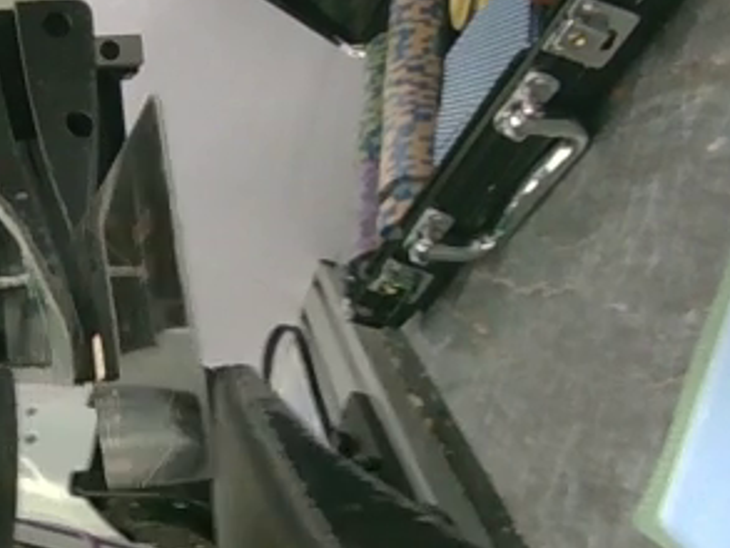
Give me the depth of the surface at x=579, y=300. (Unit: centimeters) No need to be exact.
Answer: Around 45 centimeters
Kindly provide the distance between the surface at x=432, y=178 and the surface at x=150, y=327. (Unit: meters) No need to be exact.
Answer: Around 0.29 meters
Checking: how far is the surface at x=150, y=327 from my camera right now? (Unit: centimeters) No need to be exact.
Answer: Around 24 centimeters
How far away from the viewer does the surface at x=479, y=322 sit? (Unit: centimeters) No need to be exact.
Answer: Around 53 centimeters
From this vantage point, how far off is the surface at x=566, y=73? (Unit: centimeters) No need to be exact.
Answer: Around 45 centimeters
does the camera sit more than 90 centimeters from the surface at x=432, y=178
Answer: No
